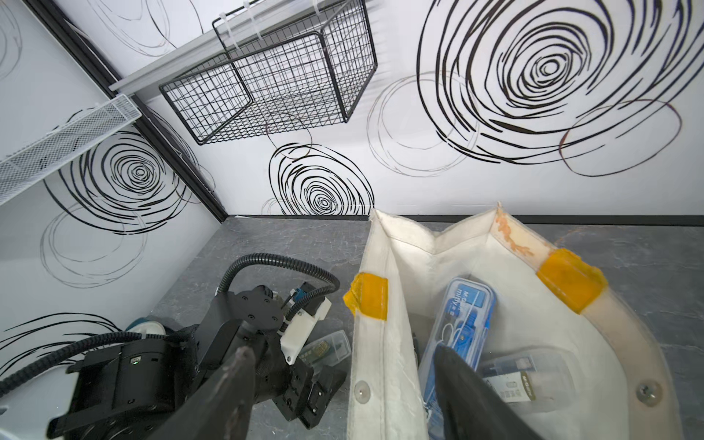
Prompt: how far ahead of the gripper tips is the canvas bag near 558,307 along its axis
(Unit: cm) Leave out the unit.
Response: 9.6

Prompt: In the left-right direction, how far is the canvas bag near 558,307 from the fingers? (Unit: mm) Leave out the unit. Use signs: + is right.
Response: 183

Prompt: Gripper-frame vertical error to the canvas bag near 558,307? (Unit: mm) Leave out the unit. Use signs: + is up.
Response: -70

